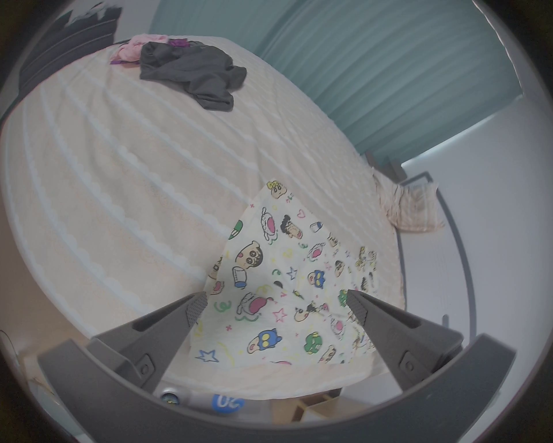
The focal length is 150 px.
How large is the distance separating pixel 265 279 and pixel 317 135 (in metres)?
0.66

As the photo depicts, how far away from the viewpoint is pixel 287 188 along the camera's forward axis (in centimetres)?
35.5

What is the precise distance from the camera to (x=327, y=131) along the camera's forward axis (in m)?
0.75

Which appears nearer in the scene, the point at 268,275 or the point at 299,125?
the point at 268,275

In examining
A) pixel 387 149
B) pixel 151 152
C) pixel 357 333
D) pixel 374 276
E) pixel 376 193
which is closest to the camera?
pixel 151 152

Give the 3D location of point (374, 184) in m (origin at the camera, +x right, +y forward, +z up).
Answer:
(0.734, 0.965, 0.274)

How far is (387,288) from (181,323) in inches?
32.50

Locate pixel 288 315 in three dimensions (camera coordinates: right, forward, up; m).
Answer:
(0.022, 0.225, -0.157)

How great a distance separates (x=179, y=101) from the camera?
0.25 metres

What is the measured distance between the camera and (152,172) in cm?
18.8

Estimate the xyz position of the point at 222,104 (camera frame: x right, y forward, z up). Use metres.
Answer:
(-0.136, 0.309, 0.301)

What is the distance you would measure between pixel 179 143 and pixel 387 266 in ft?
3.09

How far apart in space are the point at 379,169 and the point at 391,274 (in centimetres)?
120.5

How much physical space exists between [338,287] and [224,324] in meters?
0.29

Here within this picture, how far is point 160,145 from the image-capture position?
0.675 feet

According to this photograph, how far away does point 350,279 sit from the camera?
1.275ft

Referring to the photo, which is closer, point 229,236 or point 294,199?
point 229,236

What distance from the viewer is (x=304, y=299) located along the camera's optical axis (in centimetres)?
27.6

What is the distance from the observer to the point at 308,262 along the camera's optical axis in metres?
0.31

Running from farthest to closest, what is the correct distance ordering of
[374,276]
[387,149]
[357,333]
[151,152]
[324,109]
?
[387,149]
[324,109]
[374,276]
[357,333]
[151,152]

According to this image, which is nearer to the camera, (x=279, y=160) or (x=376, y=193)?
(x=279, y=160)

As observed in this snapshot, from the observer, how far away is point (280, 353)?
0.20 metres

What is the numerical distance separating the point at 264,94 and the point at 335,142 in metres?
0.48
